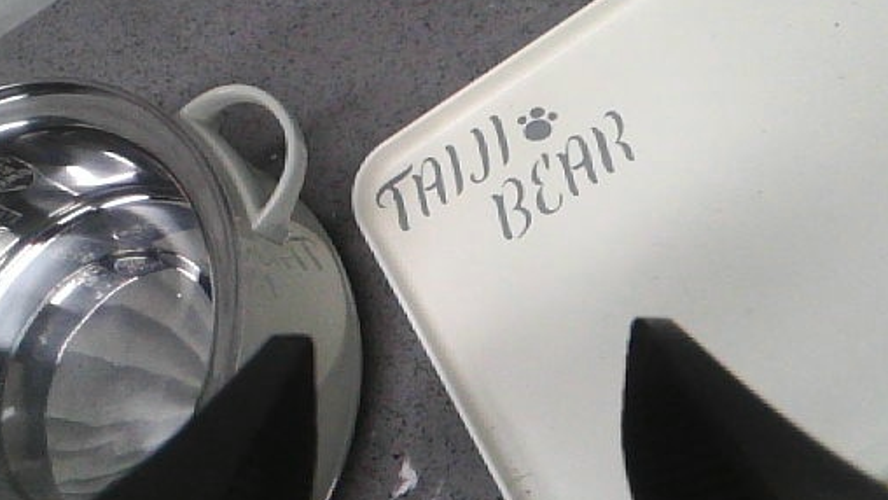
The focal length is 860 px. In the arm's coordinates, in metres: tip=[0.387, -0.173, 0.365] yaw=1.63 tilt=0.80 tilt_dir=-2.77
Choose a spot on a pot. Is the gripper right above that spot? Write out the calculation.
Pot: pixel (65, 291)
Spot straight below the gripper: (644, 465)
Error right in the picture ≈ -0.284 m
Error up in the picture ≈ 0.085 m
Picture right, in the arm's axes = (cos(yaw), sin(yaw)) = (cos(1.63), sin(1.63)) = (-0.059, 0.998)
Picture up, in the arm's axes = (-sin(yaw), cos(yaw)) = (-0.998, -0.059)
Move = error right · picture right + error up · picture up = -0.284 · (-0.059, 0.998) + 0.085 · (-0.998, -0.059) = (-0.068, -0.288) m
Goal = tip + move = (0.387, -0.173) + (-0.068, -0.288) = (0.319, -0.461) m
Length of the move = √((-0.068)² + (-0.288)²) = 0.296 m
Lined up (within 0.02 m)? 0.296 ≥ 0.02, so no
